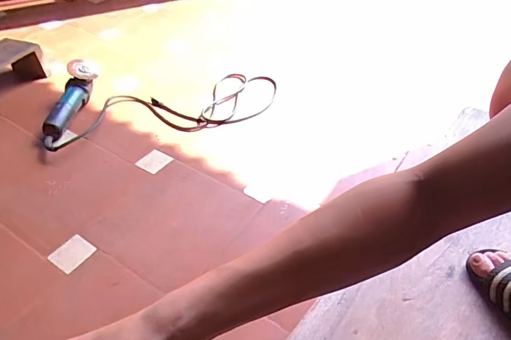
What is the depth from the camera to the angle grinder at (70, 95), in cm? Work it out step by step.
Opposite edges: (87, 61), (54, 141)
True size across the view ≈ 25.4 cm
Size in the image = √((87 - 54)² + (141 - 61)²) = 87 px
Focal length ≈ 390 px
Distance = focal length · true size / size in the image = 390 · 25.4 / 87 = 113.9 cm
